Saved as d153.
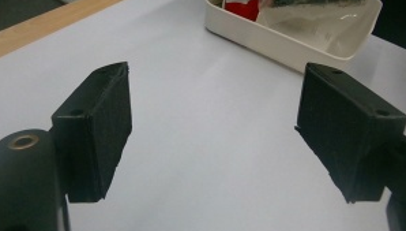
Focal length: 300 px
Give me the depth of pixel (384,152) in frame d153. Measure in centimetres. 7.8 cm
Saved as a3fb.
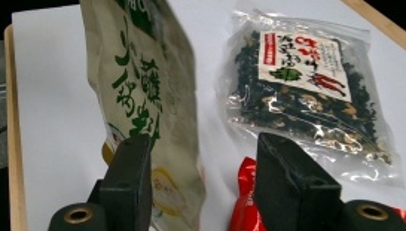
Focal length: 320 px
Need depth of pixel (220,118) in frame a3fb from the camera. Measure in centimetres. 34.3 cm
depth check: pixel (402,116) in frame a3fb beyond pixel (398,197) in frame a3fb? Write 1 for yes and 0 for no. 1
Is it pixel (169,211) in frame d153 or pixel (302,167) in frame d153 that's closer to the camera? Pixel (169,211) in frame d153
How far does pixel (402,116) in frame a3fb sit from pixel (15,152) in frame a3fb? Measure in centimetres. 41.0 cm
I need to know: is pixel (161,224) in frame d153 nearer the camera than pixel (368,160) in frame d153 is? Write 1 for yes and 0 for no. 0
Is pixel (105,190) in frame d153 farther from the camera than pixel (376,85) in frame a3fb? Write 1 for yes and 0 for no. 0
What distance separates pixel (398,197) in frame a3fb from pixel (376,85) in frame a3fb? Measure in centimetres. 16.0 cm
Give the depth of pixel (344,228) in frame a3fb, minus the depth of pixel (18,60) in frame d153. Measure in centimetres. -28.4 cm
